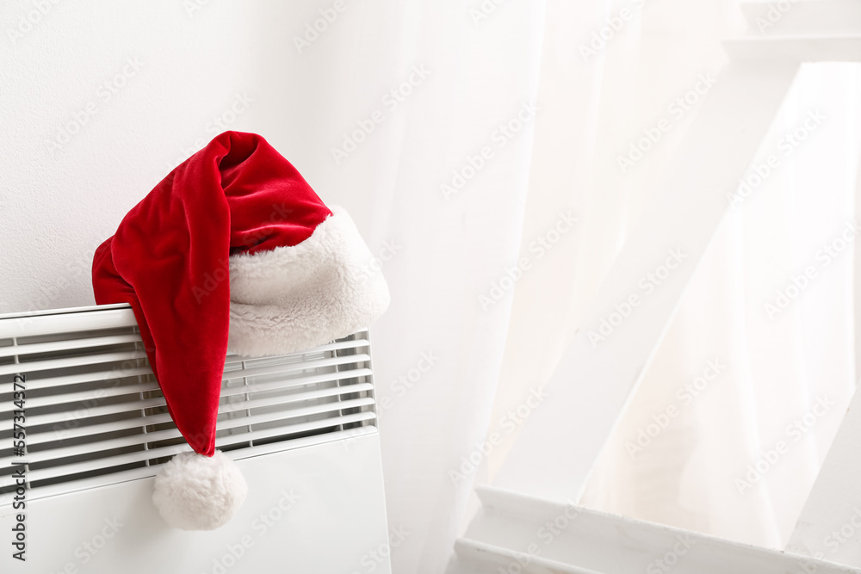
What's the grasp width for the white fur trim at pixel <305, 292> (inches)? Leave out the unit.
3.6

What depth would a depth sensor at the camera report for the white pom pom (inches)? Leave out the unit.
28.4

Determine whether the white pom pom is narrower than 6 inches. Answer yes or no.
Yes.

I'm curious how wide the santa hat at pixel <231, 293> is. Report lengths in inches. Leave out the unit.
9.5

